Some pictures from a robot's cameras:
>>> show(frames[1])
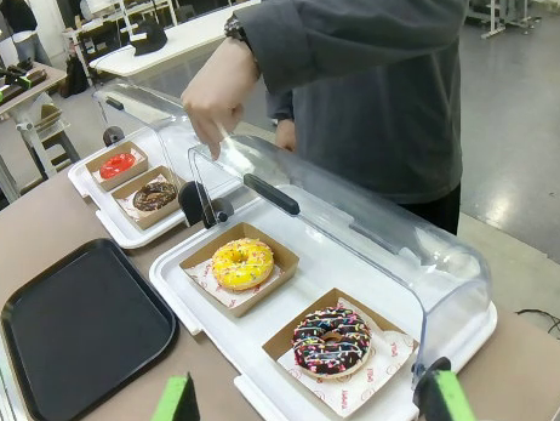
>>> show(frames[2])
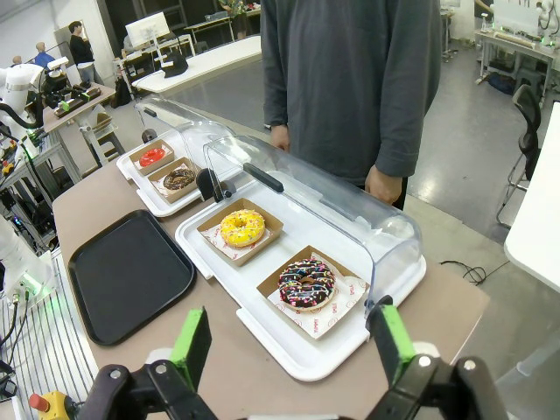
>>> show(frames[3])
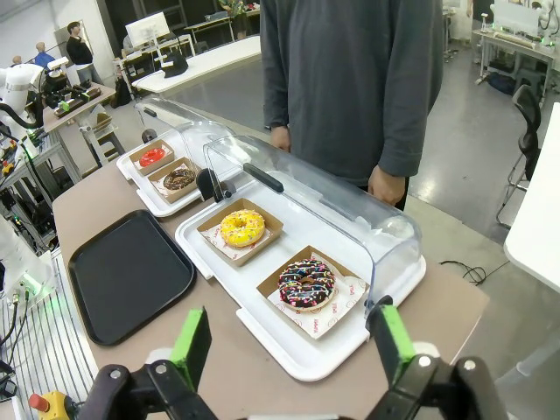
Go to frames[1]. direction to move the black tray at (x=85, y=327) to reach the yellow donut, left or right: right
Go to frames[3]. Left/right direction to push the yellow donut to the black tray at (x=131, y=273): left.
